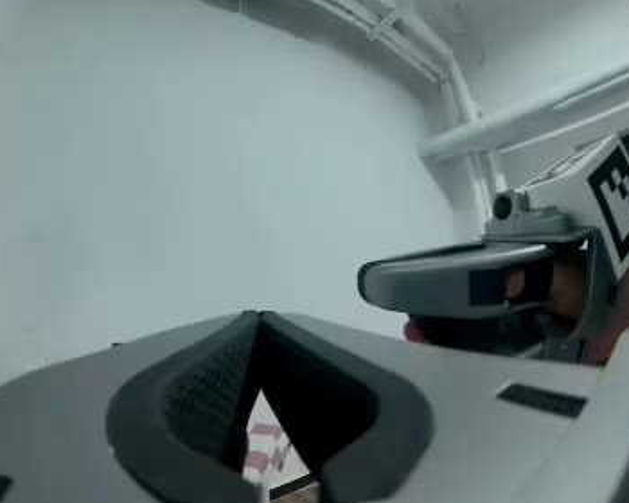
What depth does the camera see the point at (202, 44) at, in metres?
About 0.976 m from the camera.
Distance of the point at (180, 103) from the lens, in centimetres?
Approximately 92.2 cm.
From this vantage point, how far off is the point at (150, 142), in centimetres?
The point at (150, 142) sits about 84.9 cm away.
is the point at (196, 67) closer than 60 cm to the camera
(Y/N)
N
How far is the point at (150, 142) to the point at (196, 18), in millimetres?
It's about 778 mm.
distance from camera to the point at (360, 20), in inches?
Depth: 55.0 in.
